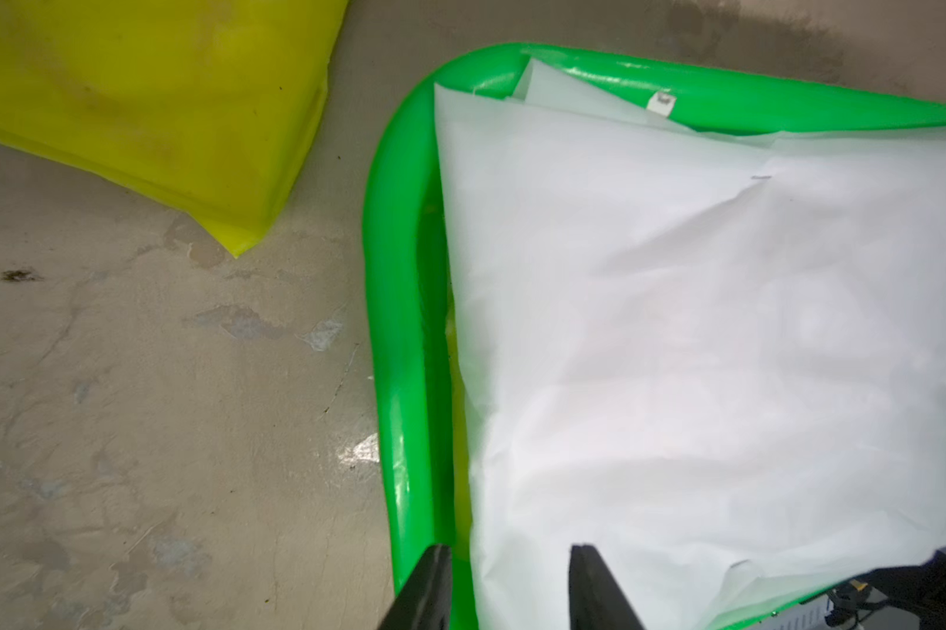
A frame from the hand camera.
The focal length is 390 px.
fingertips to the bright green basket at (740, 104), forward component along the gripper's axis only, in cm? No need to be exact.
About 11 cm along the axis.

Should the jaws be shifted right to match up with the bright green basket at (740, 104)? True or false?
True.

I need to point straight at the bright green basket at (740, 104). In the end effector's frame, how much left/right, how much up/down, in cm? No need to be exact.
Move 8 cm right and 10 cm up.

